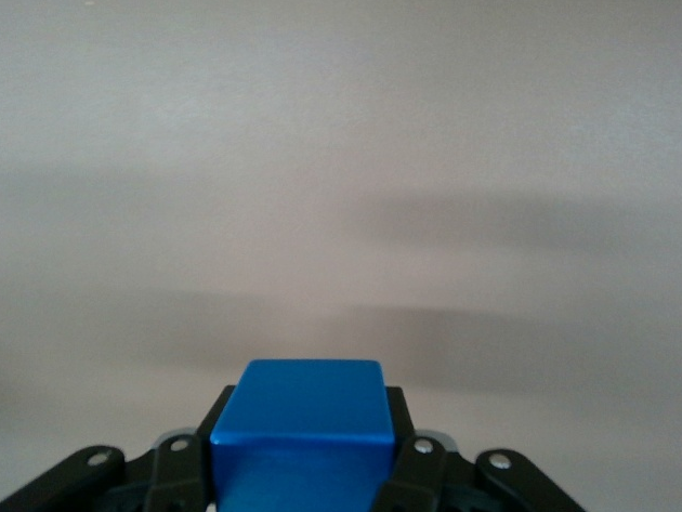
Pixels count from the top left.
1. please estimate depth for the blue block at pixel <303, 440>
I'd estimate 4.4 inches.
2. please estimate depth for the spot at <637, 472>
I'd estimate 11.3 inches.
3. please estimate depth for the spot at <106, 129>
I'd estimate 10.2 inches.
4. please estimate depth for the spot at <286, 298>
I'd estimate 10.9 inches.
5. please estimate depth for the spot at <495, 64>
I'd estimate 9.2 inches.
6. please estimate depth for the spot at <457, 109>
I'd estimate 9.5 inches.
